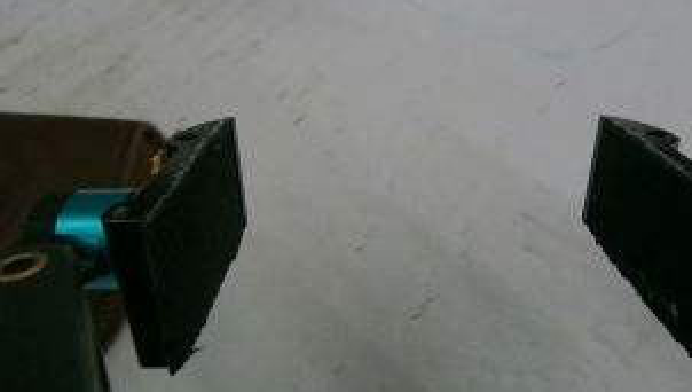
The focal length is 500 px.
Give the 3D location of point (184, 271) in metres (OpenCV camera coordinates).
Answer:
(-0.027, 0.012, 0.085)

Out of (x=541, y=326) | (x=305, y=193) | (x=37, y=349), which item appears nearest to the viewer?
(x=37, y=349)

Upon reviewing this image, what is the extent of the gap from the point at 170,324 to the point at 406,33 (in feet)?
0.50

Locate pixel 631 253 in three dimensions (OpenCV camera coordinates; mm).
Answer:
(54, 11, 91)

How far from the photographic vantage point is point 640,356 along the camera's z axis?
123 millimetres

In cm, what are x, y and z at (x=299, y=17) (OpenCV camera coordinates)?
(-1.9, -7.5, 20.8)

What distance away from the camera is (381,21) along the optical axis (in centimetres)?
20.0

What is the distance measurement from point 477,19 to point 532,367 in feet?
0.44

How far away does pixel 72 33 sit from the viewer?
220 millimetres

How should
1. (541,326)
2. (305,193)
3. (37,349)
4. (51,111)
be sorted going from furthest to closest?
(51,111), (305,193), (541,326), (37,349)

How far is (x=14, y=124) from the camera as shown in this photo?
0.15 metres

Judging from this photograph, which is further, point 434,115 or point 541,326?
point 434,115

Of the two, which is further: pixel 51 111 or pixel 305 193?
pixel 51 111

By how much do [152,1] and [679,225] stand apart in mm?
224

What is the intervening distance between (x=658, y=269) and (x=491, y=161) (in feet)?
0.26

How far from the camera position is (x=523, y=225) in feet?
0.48

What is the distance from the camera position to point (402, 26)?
19.7 centimetres

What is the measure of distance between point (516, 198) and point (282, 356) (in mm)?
82

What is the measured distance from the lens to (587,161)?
15.5 centimetres

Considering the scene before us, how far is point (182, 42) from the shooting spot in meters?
0.21

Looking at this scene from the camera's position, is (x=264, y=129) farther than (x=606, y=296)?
Yes

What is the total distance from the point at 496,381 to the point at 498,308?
0.02 metres

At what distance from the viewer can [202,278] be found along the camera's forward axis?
9.2 cm
